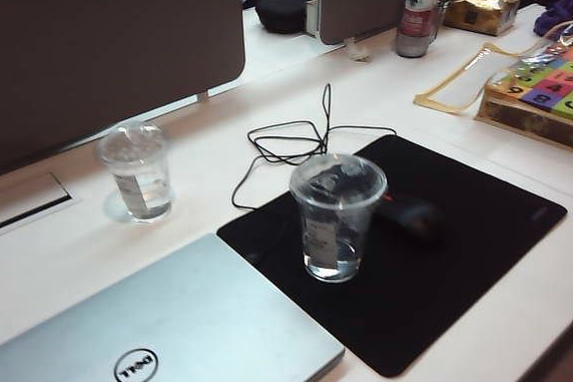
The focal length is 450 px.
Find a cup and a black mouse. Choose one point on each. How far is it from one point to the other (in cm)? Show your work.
Cup: at (338, 189), depth ≈ 44.6 cm
Black mouse: at (418, 217), depth ≈ 54.9 cm
Offset in the image plane ≈ 11.6 cm
Depth offset = 54.9 - 44.6 = 10.3 cm
Straight-line distance = √(offset in the image plane² + depth offset²) = √(11.6² + 10.3²) = 15.5 cm
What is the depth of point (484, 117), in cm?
76.7
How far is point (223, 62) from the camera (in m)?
0.87
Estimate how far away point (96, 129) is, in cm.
78.5
